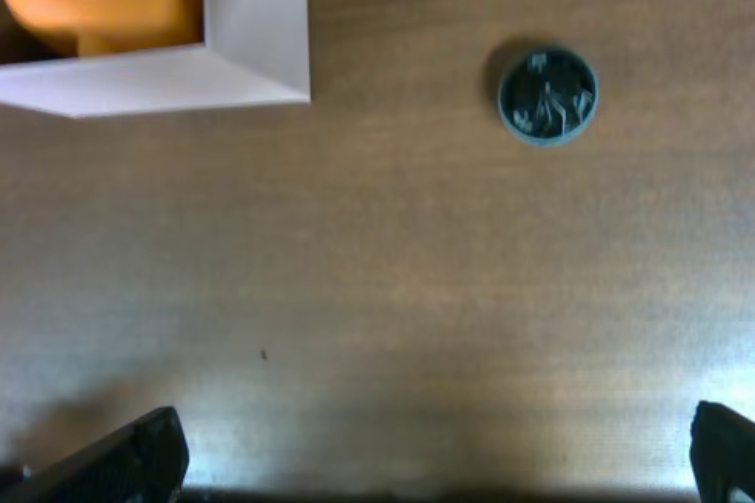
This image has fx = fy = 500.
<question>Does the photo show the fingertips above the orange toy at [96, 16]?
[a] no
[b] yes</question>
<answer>[a] no</answer>
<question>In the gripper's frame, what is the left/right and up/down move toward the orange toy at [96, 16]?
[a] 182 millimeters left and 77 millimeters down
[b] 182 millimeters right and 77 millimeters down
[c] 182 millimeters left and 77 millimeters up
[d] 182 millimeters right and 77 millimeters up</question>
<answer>[c] 182 millimeters left and 77 millimeters up</answer>
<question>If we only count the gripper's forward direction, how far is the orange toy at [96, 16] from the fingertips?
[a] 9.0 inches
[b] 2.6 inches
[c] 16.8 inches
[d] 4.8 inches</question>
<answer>[a] 9.0 inches</answer>
